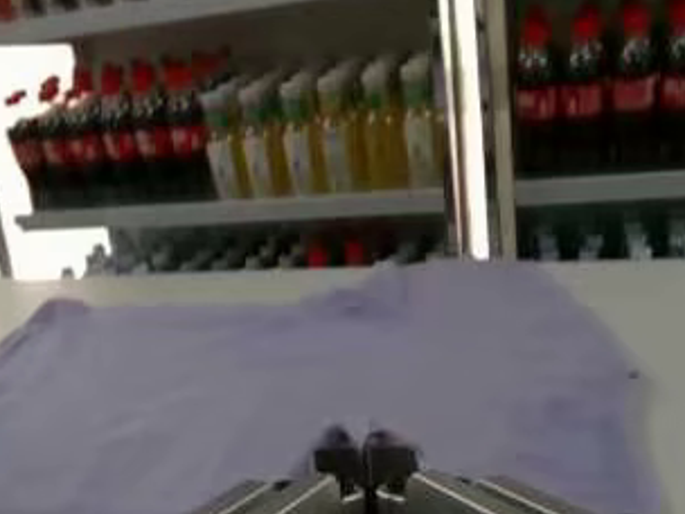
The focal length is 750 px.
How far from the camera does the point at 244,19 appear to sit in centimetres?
155.9

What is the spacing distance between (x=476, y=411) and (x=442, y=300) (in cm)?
16.8

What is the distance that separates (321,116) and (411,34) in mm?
329

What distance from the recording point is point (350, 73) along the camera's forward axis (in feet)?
4.31

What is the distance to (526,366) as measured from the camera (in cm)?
53.9

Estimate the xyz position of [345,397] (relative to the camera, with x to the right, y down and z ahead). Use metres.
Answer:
(0.002, 0.102, 0.536)

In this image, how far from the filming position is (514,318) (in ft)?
1.98

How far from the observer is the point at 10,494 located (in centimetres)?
48.0

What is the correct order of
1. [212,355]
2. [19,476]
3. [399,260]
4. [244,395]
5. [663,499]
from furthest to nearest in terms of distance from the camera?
[399,260] → [212,355] → [244,395] → [19,476] → [663,499]

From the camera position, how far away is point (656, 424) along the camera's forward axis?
0.46 metres

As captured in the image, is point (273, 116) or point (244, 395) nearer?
point (244, 395)

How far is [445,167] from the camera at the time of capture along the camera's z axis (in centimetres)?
113.2

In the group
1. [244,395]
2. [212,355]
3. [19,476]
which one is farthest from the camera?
[212,355]

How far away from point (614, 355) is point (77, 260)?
205.3cm

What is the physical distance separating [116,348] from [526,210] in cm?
92.0

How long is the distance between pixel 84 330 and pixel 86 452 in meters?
0.21

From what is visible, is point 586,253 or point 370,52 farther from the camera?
point 370,52

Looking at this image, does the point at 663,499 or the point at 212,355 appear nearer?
the point at 663,499

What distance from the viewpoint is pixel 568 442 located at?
44.9 cm

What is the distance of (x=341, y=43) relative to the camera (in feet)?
5.03

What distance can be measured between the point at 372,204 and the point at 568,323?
2.359 feet

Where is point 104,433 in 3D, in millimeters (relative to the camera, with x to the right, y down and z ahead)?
(-172, 128, 535)

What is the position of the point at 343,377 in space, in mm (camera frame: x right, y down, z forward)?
(1, 92, 566)
